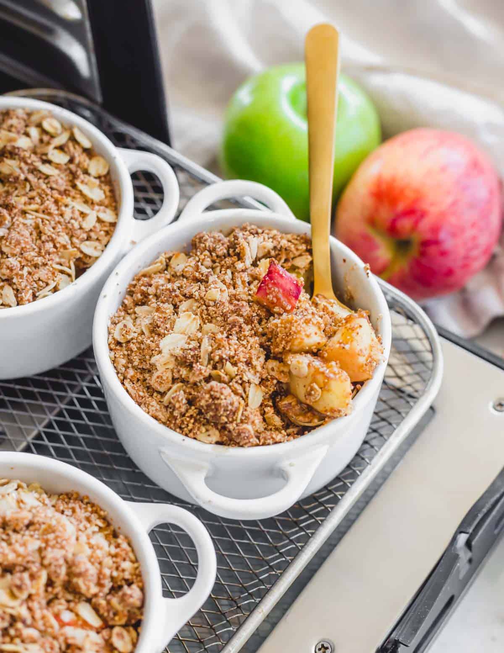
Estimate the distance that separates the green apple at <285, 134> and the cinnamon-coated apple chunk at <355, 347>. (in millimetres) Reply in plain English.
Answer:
In the real scene, the green apple at <285, 134> and the cinnamon-coated apple chunk at <355, 347> are separated by 186 mm, point to point.
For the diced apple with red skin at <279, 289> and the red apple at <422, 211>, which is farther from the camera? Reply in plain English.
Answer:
Out of the diced apple with red skin at <279, 289> and the red apple at <422, 211>, the one further from the camera is the red apple.
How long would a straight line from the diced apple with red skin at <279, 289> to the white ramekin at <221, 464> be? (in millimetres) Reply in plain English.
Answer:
From the diced apple with red skin at <279, 289> to the white ramekin at <221, 464> it is 63 mm.
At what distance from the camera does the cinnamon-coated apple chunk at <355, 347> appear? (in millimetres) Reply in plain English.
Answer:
Looking through the camera, the cinnamon-coated apple chunk at <355, 347> is about 371 mm away.
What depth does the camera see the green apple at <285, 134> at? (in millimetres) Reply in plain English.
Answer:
Looking through the camera, the green apple at <285, 134> is about 529 mm away.
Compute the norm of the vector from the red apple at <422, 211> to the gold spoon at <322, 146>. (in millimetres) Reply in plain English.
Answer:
The vector from the red apple at <422, 211> to the gold spoon at <322, 146> has a length of 99 mm.
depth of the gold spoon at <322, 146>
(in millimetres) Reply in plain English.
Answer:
The gold spoon at <322, 146> appears at a camera distance of 427 mm.
